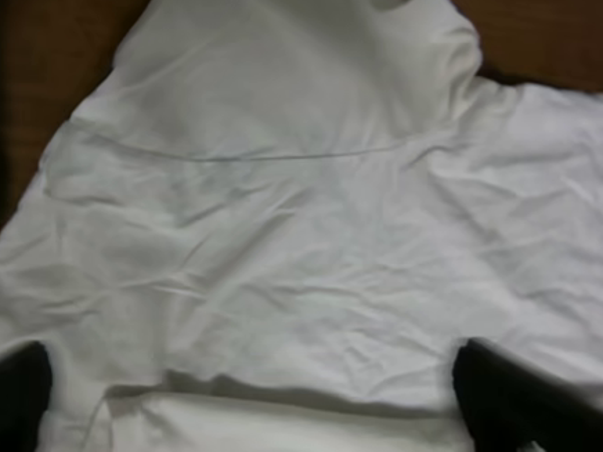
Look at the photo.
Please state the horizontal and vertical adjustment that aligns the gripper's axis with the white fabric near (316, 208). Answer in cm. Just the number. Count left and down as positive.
-3.5, 4.1
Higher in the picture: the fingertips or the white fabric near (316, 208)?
the white fabric near (316, 208)
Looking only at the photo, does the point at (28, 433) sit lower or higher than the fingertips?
lower
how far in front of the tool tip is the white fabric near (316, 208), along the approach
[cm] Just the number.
15.4
